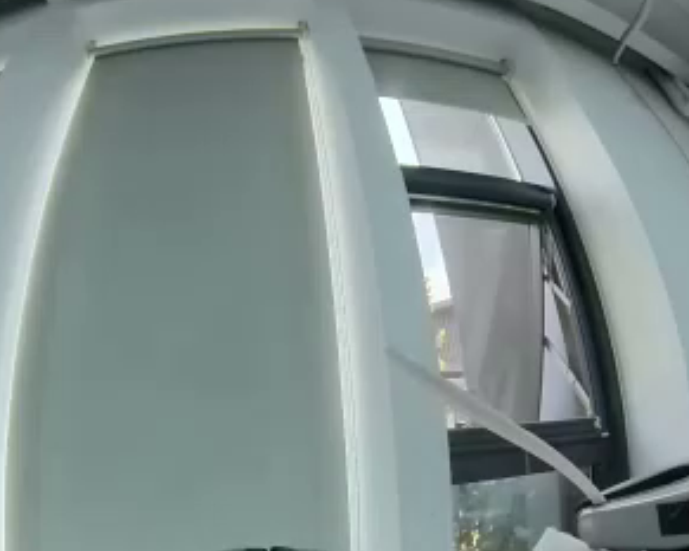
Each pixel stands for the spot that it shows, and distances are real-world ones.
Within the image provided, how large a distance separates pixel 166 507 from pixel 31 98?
128.7cm

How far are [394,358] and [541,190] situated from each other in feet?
3.939

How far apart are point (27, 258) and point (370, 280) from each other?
2.969ft

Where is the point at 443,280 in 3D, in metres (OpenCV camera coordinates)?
(0.380, 0.010, 1.405)

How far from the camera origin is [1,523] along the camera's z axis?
17.33 inches

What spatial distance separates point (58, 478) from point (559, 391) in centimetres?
161.8

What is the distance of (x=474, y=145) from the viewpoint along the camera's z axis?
1655 millimetres

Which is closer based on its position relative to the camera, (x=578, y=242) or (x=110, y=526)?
(x=110, y=526)

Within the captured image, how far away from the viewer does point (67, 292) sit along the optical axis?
29.56 inches

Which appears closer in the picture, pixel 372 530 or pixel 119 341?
pixel 372 530

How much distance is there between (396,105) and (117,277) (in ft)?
4.448

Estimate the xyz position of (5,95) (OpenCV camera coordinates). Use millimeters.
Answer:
(-1026, -678, 856)

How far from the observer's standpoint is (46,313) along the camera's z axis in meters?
0.711

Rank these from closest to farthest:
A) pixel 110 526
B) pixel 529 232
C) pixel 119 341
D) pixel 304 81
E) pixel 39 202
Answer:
pixel 110 526 < pixel 119 341 < pixel 39 202 < pixel 304 81 < pixel 529 232

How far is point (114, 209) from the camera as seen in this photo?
2.932 ft

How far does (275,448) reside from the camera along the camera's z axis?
69.4 cm

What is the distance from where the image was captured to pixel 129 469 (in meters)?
0.593

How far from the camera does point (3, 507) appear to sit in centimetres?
46.4

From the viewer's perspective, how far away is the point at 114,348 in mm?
712

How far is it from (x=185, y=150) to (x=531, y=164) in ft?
4.487

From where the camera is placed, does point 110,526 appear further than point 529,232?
No

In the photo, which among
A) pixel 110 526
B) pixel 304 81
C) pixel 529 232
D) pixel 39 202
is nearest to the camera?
pixel 110 526

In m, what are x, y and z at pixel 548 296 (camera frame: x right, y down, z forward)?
(0.810, 0.051, 1.398)
